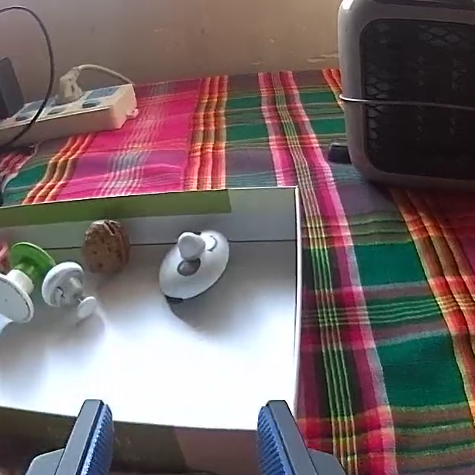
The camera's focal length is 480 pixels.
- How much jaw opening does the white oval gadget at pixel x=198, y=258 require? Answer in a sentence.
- To fit around the white oval gadget at pixel x=198, y=258, the fingers should spread 4.1 centimeters.
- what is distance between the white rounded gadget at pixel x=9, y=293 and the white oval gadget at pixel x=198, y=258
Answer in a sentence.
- The segment joining the white rounded gadget at pixel x=9, y=293 and the white oval gadget at pixel x=198, y=258 has a length of 9.9 centimeters.
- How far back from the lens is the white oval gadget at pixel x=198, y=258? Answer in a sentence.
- Looking through the camera, the white oval gadget at pixel x=198, y=258 is about 23.3 centimeters away.
